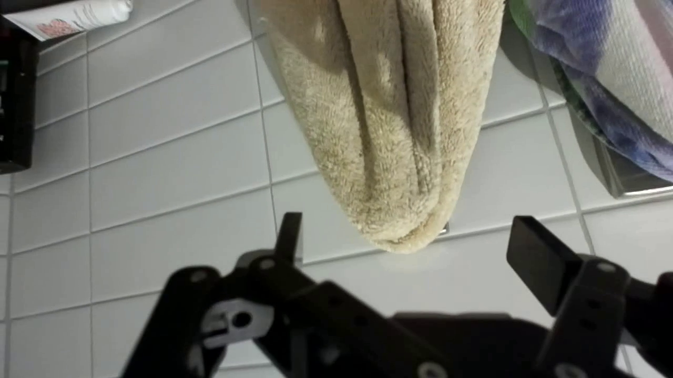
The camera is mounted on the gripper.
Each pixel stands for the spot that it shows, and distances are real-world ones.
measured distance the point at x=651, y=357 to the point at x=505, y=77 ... 22 centimeters.
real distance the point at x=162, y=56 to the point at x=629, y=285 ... 43 centimeters.
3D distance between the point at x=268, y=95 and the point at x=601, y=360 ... 32 centimeters.
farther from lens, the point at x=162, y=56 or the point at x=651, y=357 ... The point at x=162, y=56.
